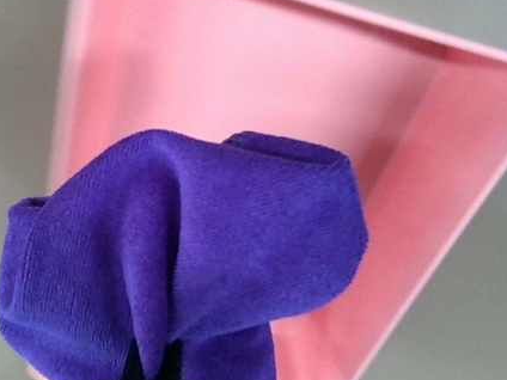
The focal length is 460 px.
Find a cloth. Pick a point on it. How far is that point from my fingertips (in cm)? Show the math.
Where the fingertips would meet: pixel (159, 367), depth ≈ 16.4 cm
Cloth: pixel (182, 238), depth ≈ 15.0 cm
Ahead = object depth − fingertip depth = 15.0 − 16.4 = -1.4 cm
Right of the fingertips ≈ 0.8 cm
Down from the fingertips ≈ -4.7 cm
Distance = √(ahead² + right² + down²) = √((-1.4)² + 0.8² + (-4.7)²) = 5.0 cm
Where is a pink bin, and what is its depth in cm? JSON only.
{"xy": [188, 44], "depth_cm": 32.1}
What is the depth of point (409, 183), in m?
0.33
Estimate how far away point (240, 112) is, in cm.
34.4
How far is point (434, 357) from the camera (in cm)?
47.1
